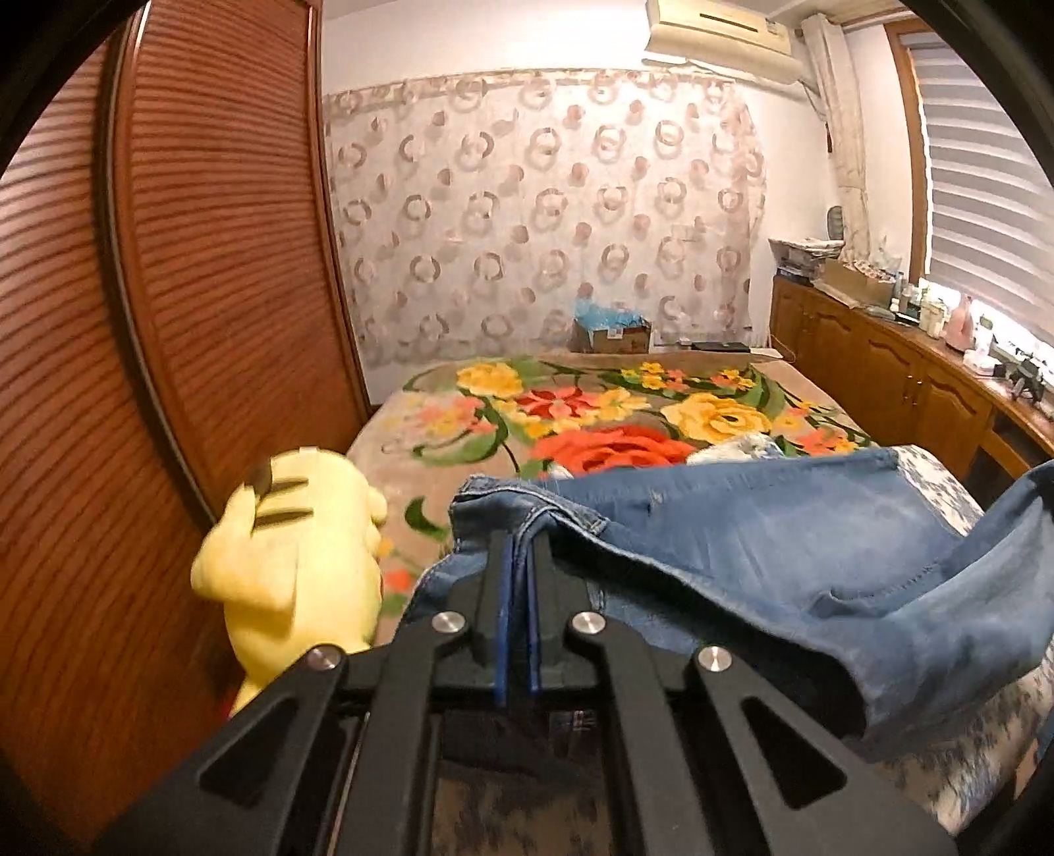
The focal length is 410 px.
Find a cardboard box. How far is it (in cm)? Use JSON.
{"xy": [631, 340], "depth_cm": 187.0}
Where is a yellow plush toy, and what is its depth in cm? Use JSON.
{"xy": [290, 569], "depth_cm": 38.6}
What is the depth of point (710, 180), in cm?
162.4
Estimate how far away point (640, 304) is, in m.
2.007
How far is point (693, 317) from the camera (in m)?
2.013
